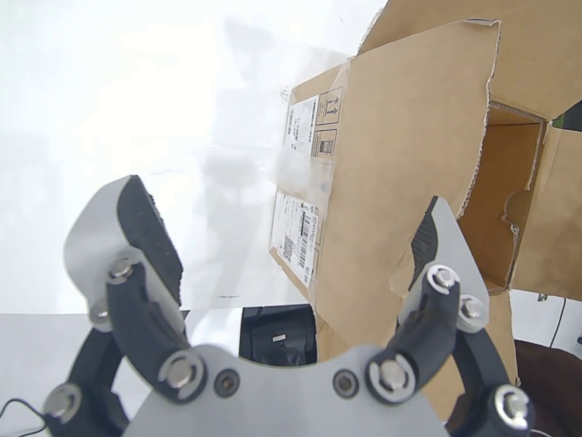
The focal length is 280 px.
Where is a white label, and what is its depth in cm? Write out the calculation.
Position in the image: (300, 124)
Opposite edges: (297, 150), (304, 100)
Size in pixels = √((304 − 297)² + (150 − 100)²) = 50 px
True size ≈ 6.0 cm
Depth = focal length × true size / size in pixels = 280 × 6.0 / 50 = 33.6 cm
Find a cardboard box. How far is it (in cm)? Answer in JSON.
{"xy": [446, 104], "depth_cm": 15.0}
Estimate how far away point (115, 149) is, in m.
0.33
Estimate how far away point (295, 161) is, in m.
0.34
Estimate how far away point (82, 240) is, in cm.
8.7
